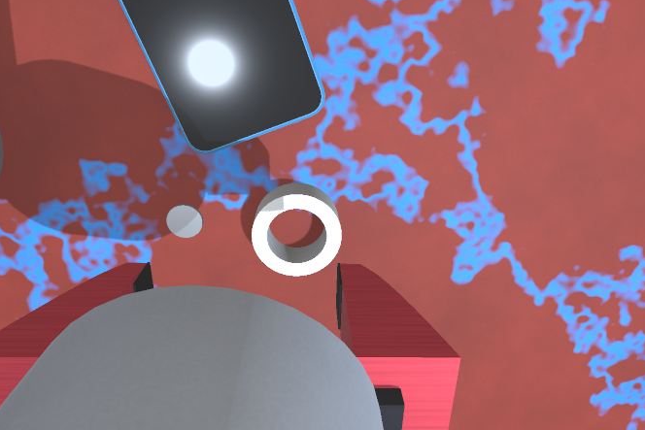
I want to know the distance between the gripper fingertips and the roll of tape located at (296, 255).
About 8.8 centimetres.

How far left/right must the TCP travel to sit in line with the phone located at (221, 48)?
Left: 1.8 centimetres.

Please check if the fingers are aligned to the coin located at (185, 220) within 3 centimetres.
No.

Q: how far are the fingertips from the spot at (497, 53)?
About 17.0 centimetres.

Move the end effector until it points at the spot at (54, 125) — how far in each direction, sideways and vertical?
Left: 10.9 centimetres, then up: 3.8 centimetres.

